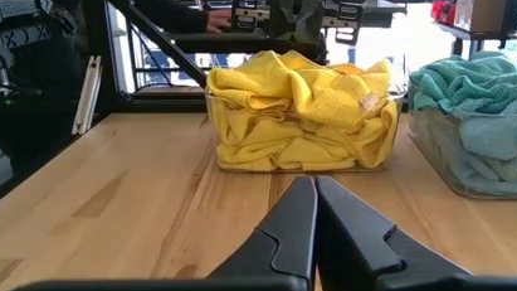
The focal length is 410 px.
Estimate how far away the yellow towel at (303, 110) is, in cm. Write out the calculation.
True size: about 24.0 cm
Opposite edges: (211, 112), (398, 109)
Size in pixels = sqrt((398 - 211)^2 + (112 - 109)^2) = 187 px
Depth = focal length * true size / size in pixels = 410 * 24.0 / 187 = 52.6 cm
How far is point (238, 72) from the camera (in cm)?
54.2
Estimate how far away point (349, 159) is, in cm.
52.8
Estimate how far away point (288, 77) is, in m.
0.50
